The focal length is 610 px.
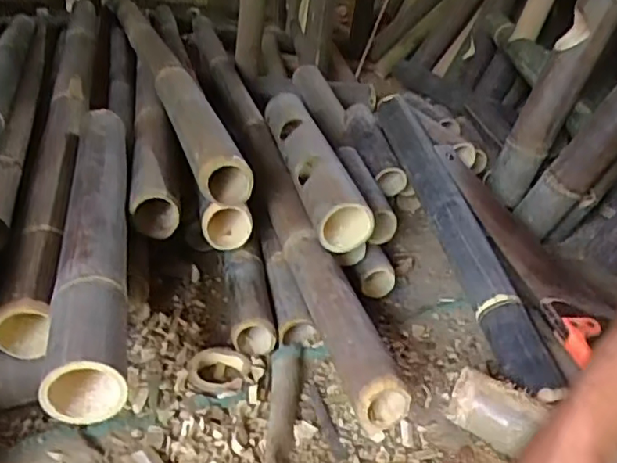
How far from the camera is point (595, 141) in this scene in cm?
94.2

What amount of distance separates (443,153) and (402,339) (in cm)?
35.6

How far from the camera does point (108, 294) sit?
0.596 meters

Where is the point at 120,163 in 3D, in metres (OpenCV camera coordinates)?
(-0.263, -0.096, 0.862)

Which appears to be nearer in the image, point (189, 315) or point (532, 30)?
point (189, 315)

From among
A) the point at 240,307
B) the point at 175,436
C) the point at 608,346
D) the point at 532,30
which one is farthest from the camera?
the point at 532,30

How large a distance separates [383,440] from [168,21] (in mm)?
1650

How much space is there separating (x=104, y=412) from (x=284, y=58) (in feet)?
4.771

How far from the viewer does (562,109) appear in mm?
1022

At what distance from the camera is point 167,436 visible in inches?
24.87

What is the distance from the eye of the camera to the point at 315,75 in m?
1.501

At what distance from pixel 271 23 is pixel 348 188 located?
150.8 cm

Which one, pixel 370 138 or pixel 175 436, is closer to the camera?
pixel 175 436

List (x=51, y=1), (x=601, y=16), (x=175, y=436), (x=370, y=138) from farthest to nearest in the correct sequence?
(x=51, y=1) → (x=370, y=138) → (x=601, y=16) → (x=175, y=436)

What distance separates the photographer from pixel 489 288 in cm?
81.5

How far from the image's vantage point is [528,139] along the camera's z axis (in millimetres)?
1056

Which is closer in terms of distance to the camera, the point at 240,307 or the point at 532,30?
the point at 240,307

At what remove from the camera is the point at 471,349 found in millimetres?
830

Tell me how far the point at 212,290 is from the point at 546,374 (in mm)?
467

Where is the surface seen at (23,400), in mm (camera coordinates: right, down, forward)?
(-293, 174, 638)

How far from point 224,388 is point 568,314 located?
1.434 feet

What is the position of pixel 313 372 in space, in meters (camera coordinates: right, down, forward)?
(0.007, 0.173, 0.747)

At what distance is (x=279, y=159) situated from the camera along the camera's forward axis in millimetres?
1004
